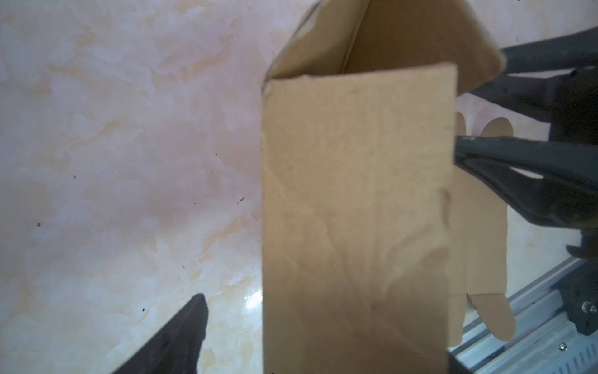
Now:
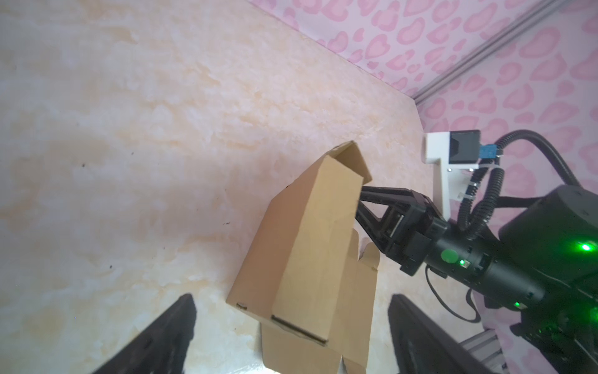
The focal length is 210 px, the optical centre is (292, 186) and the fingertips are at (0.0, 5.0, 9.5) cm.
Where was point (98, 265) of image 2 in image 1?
[130, 313]
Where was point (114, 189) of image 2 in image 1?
[88, 232]
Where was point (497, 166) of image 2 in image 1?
out of view
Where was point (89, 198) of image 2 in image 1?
[73, 255]
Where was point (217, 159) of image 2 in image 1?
[180, 113]
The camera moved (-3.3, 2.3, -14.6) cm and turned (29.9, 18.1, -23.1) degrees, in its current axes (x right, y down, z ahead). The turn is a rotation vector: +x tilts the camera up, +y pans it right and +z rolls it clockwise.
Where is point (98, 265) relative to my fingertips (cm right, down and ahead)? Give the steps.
In image 1: (130, 313)
Lens distortion: small
Corrected for the turn = (130, 313) rotated by (-29.9, -18.1, 23.1) degrees = (-447, 514)
Shift in x = -447 - 98 = -545 px
Pixels from centre = -447 - 292 = -739 px
Depth = (focal length * move right - pixels from centre * move ahead) / shift = (210 * (-3.3) - (-739) * (-14.6)) / (-545) = (-693 - 10789.4) / (-545) = -11482.4 / (-545) = 21.1 cm
Right of the camera: about -19.6 cm
Down from the camera: about 7.5 cm
From the fingertips = (right, down, depth) - fingertips = (-19.6, 7.5, 21.1) - (0.0, 5.0, 9.5) = (-19.6, 2.5, 11.6) cm
Between the fingers? no
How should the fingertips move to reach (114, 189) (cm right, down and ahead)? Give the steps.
In image 1: (88, 232)
Lens distortion: small
Corrected for the turn = (88, 232) rotated by (-29.9, -18.1, 23.1) degrees = (-232, 248)
Shift in x = -232 - 114 = -346 px
Pixels from centre = -232 - 292 = -524 px
Depth = (focal length * move right - pixels from centre * move ahead) / shift = (210 * (-3.3) - (-524) * (-14.6)) / (-346) = (-693 - 7650.4) / (-346) = -8343.4 / (-346) = 24.1 cm
Right of the camera = (x - centre x) * depth / focal length = (114 - 292) * 24.1 / 210 = -20.4 cm
Down from the camera = (y - centre y) * depth / focal length = (189 - 186) * 24.1 / 210 = 0.3 cm
From the fingertips = (right, down, depth) - fingertips = (-20.4, 0.3, 24.1) - (0.0, 5.0, 9.5) = (-20.4, -4.7, 14.6) cm
Between the fingers? no
